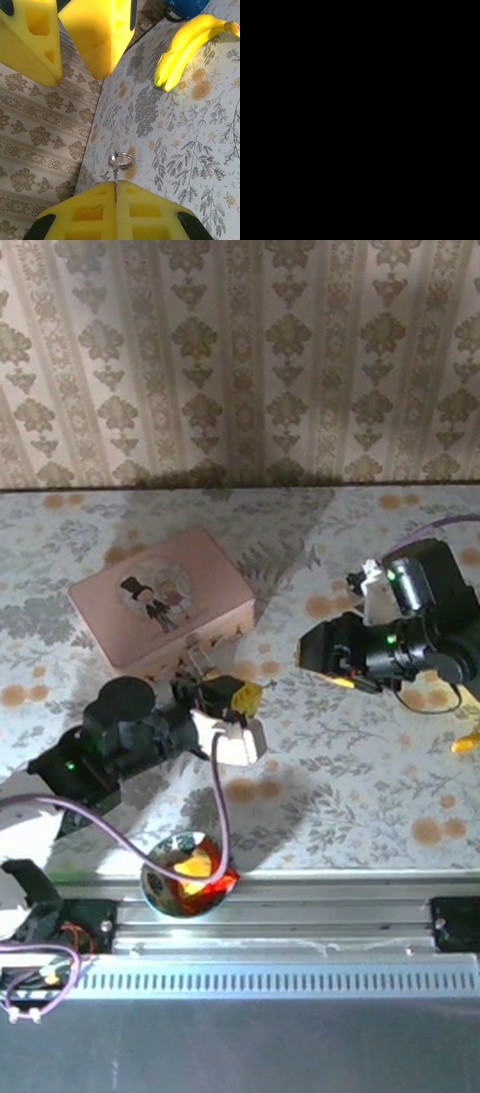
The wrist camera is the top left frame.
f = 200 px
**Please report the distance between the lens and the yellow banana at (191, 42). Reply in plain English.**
The distance from the camera to the yellow banana at (191, 42) comes out to 385 mm.

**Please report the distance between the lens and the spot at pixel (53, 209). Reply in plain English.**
The distance from the camera to the spot at pixel (53, 209) comes out to 67 mm.

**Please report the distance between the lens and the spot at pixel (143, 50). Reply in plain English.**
The distance from the camera to the spot at pixel (143, 50) comes out to 632 mm.

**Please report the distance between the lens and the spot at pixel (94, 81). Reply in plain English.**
The distance from the camera to the spot at pixel (94, 81) comes out to 821 mm.

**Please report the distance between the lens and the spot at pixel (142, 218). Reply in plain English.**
The distance from the camera to the spot at pixel (142, 218) comes out to 62 mm.

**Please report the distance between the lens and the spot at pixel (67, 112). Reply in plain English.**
The distance from the camera to the spot at pixel (67, 112) comes out to 705 mm.

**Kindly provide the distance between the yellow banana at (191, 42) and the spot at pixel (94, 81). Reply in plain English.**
In the real scene, the yellow banana at (191, 42) and the spot at pixel (94, 81) are separated by 503 mm, point to point.

